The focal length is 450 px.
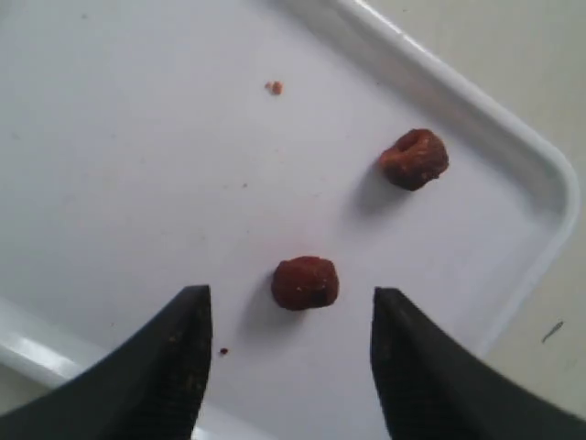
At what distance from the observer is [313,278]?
181mm

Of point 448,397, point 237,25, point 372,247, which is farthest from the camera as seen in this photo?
point 372,247

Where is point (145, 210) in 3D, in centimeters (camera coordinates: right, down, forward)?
(-6.1, 0.5, 18.9)

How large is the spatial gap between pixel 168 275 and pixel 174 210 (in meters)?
0.03

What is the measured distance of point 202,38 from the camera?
18.2cm

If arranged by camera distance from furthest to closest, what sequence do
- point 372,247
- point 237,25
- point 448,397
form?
point 372,247
point 237,25
point 448,397

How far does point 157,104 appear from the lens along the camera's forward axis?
0.602 feet

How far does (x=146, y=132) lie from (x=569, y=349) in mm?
224

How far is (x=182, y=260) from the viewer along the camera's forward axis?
0.639ft

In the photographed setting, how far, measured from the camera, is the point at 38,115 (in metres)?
0.18

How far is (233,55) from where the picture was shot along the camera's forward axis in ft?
0.60

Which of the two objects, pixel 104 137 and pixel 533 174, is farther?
pixel 533 174

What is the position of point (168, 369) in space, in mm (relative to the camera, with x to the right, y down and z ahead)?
(-22, 31, 82)

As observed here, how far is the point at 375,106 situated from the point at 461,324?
0.11 meters

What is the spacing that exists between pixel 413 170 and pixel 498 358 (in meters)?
0.11

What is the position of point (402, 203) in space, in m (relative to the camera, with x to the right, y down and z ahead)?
(0.050, 0.002, 0.202)

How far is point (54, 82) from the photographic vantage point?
178 millimetres

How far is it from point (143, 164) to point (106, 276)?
0.05 meters

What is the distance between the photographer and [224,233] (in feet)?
0.64

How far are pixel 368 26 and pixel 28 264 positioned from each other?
0.17 metres

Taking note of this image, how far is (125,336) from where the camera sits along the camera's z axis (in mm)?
198

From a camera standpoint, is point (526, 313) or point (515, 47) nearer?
point (515, 47)

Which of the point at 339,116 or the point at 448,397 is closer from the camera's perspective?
the point at 448,397
